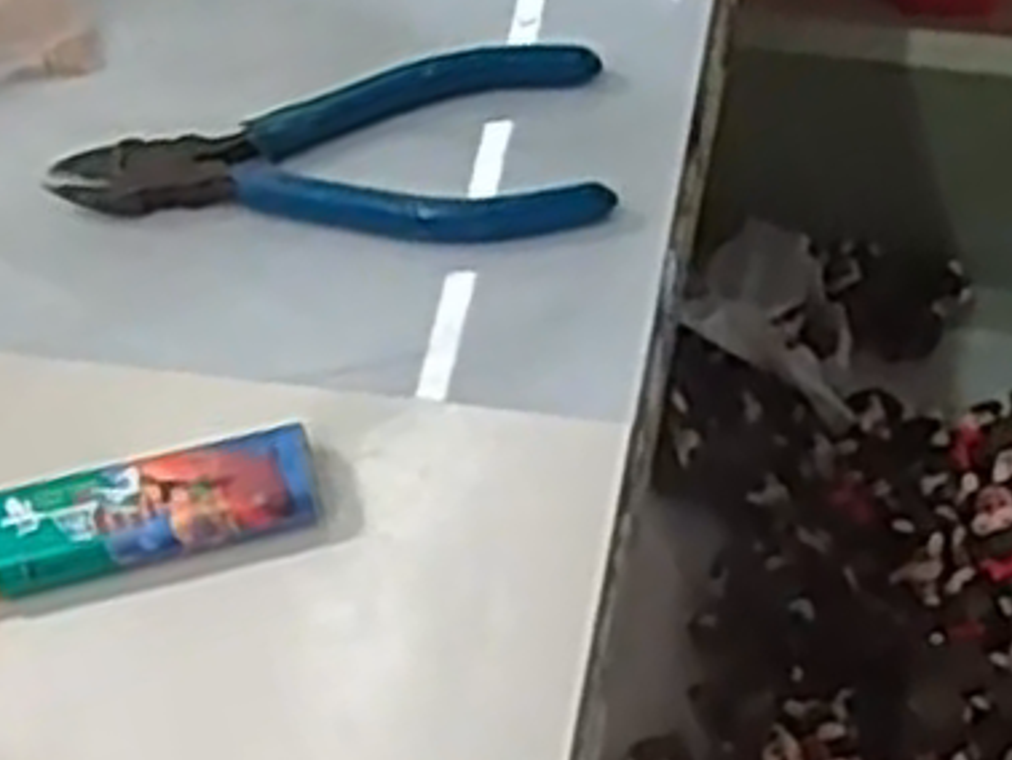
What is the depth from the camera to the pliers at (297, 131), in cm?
41.6
